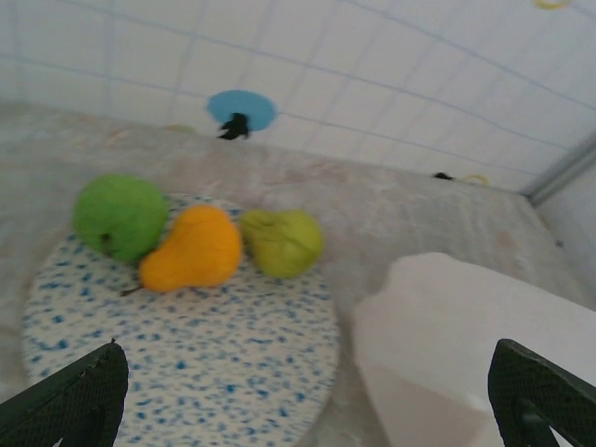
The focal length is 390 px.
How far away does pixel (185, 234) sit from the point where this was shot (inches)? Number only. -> 12.3
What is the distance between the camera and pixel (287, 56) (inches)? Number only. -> 17.6
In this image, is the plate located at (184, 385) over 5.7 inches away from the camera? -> yes
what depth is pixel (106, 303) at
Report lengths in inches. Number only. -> 12.2
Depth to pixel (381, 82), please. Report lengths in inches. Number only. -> 19.8
